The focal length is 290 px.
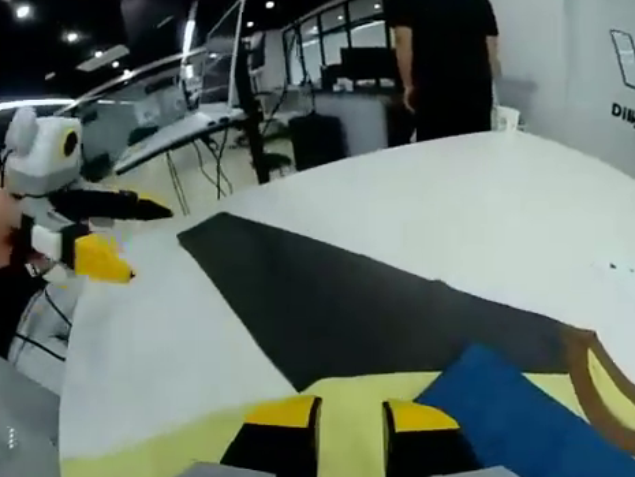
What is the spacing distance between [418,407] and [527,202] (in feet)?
1.252

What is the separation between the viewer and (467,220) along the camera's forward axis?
1.029 feet

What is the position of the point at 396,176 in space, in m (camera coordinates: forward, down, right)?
(0.450, -0.101, 0.126)

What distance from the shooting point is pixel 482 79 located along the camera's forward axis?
0.980m

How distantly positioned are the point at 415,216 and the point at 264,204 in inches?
8.63

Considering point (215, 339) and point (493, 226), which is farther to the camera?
point (493, 226)

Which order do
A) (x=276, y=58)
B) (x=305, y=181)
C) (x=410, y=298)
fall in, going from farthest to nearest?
1. (x=276, y=58)
2. (x=305, y=181)
3. (x=410, y=298)

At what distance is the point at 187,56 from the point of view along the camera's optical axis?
488.5 centimetres

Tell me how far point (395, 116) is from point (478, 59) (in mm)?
986

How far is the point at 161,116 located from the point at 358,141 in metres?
5.034

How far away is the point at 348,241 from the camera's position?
31.0 centimetres

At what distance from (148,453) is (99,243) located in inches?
5.81

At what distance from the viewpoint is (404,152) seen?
559mm

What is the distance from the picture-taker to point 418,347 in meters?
0.182

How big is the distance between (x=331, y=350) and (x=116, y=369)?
202 millimetres

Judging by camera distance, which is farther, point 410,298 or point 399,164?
point 399,164

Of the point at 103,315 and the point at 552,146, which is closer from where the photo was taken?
the point at 103,315

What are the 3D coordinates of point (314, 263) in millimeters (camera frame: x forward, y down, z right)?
(287, 24, -3)

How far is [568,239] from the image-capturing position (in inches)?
9.92

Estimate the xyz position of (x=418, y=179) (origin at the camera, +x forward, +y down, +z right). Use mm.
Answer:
(430, -95, 157)

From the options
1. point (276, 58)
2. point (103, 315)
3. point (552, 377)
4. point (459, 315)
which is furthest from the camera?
point (276, 58)

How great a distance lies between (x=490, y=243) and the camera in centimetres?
26.9

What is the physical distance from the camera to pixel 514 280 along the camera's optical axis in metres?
0.218
